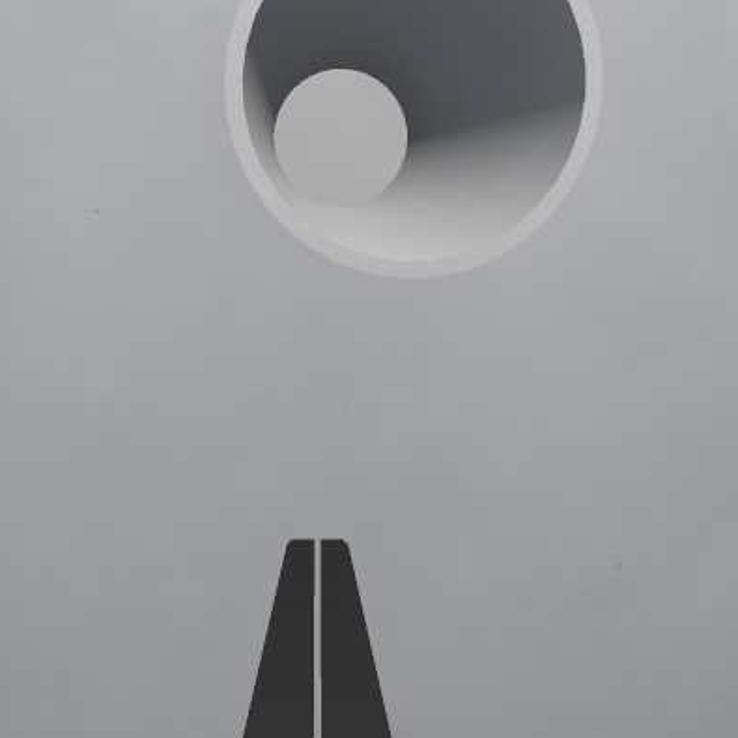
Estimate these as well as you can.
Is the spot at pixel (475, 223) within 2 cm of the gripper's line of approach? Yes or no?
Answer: No
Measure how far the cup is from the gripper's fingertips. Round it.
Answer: 15 cm
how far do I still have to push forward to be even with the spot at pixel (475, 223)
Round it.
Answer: 7 cm
